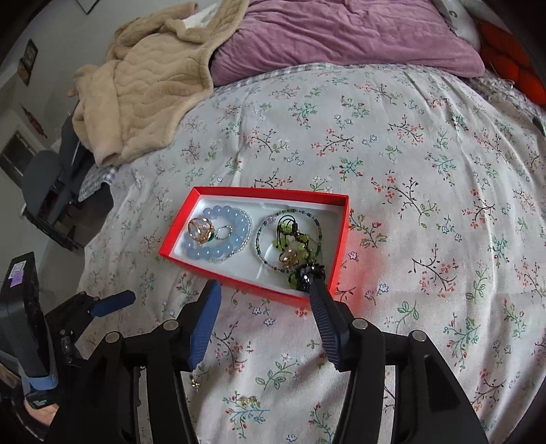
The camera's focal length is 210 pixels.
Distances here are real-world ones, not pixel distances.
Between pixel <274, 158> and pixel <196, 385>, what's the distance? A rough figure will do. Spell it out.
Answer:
Thirty-one centimetres
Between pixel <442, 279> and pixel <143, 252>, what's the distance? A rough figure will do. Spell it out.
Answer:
Forty centimetres
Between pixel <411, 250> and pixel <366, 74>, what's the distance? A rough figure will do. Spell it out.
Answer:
Thirty-three centimetres
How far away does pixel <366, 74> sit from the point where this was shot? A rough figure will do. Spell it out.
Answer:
Twenty-eight centimetres
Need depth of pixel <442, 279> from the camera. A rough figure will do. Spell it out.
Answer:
Fourteen centimetres
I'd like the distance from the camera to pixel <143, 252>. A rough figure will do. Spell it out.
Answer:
Thirty centimetres
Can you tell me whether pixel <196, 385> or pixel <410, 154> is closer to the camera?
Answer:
Pixel <196, 385>
